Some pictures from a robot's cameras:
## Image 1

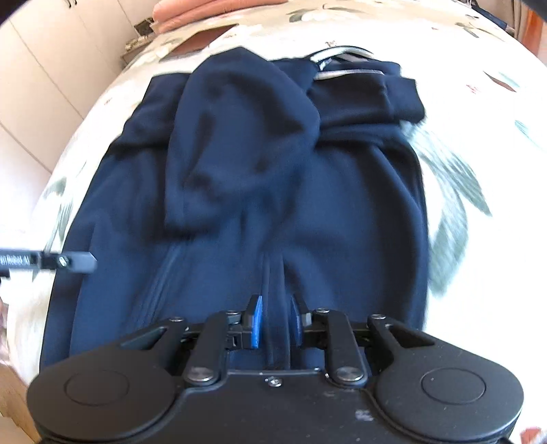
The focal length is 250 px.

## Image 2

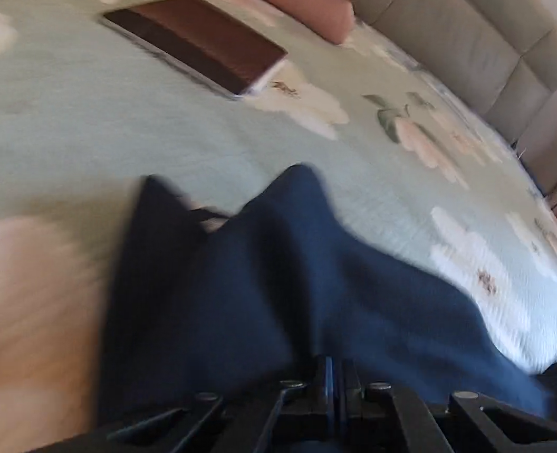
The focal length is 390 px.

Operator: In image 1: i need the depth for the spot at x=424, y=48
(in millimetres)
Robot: 402
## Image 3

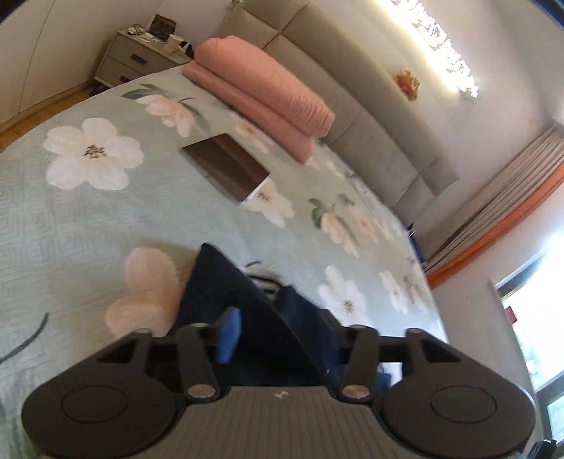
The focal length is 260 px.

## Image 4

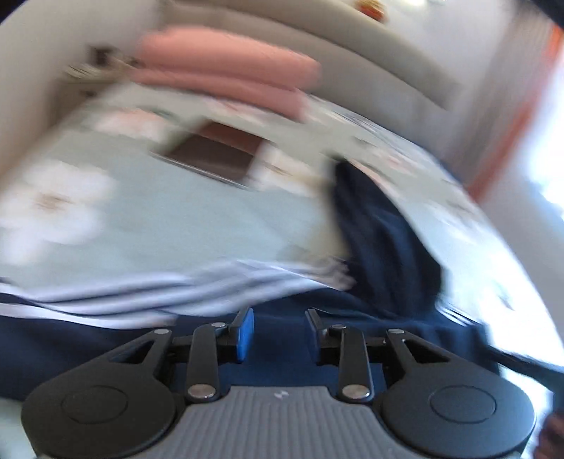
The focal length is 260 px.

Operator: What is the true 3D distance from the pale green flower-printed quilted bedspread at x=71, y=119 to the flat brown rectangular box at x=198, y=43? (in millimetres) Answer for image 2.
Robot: 221
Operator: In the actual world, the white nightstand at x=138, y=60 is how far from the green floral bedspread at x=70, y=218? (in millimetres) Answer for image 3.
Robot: 1405
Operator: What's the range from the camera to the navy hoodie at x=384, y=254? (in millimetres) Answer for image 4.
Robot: 382
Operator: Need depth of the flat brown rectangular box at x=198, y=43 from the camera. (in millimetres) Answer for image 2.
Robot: 388
